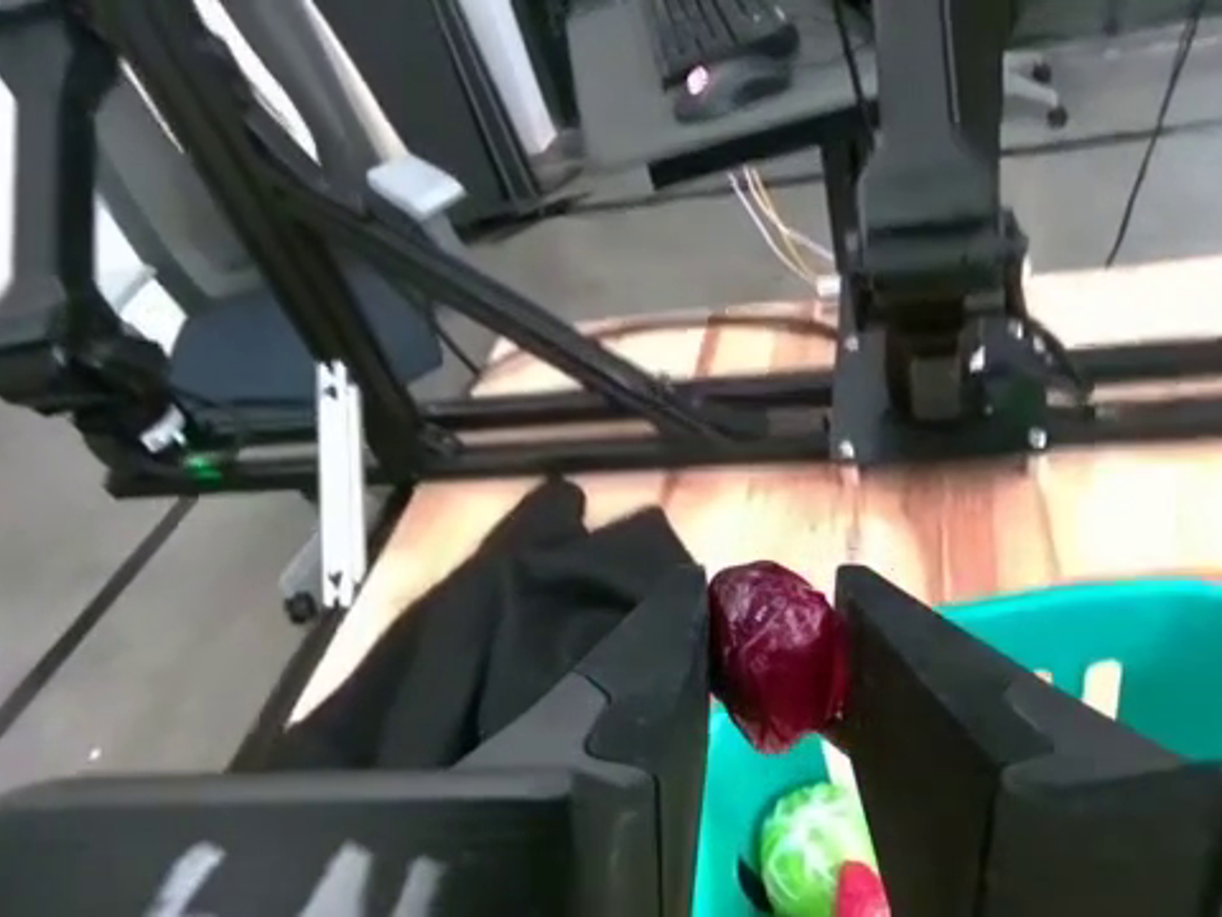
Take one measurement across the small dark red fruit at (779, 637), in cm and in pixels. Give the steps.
Real span ≈ 2.1 cm
Edges: (776, 563), (785, 751)
Span in pixels = √((785 − 776)² + (751 − 563)²) = 188 px
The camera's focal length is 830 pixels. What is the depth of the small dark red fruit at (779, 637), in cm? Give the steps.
Distance from the camera = focal length × real span / span in pixels = 830 × 2.1 / 188 = 9.3 cm
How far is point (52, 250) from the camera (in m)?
0.57
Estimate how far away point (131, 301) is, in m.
1.54
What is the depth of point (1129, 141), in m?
2.58
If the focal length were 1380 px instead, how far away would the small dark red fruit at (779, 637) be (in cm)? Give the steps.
Distance from the camera = focal length × real span / span in pixels = 1380 × 2.1 / 188 = 15.4 cm
